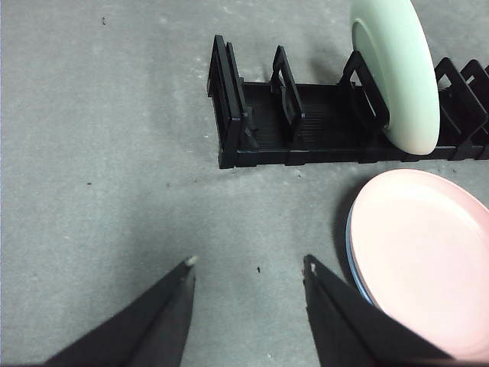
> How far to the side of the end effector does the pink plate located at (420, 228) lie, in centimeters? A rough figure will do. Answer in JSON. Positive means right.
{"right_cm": 18}
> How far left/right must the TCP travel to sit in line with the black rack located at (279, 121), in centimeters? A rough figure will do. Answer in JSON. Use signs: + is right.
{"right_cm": 3}
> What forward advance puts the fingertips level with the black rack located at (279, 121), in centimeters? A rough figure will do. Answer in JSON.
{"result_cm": 31}
